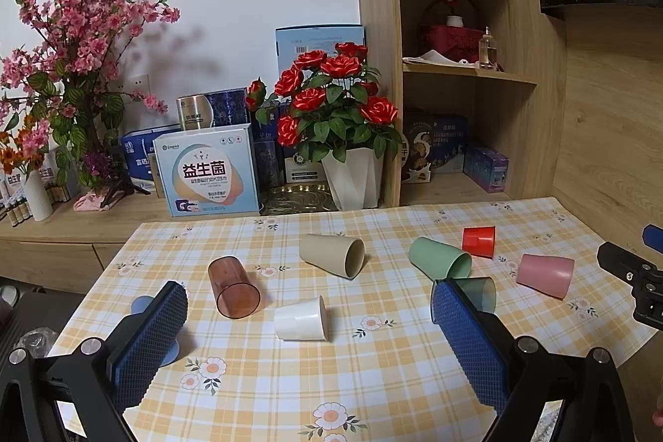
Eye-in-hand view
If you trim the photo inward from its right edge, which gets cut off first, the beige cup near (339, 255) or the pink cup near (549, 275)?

the pink cup

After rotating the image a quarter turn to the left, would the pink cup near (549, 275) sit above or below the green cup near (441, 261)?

above

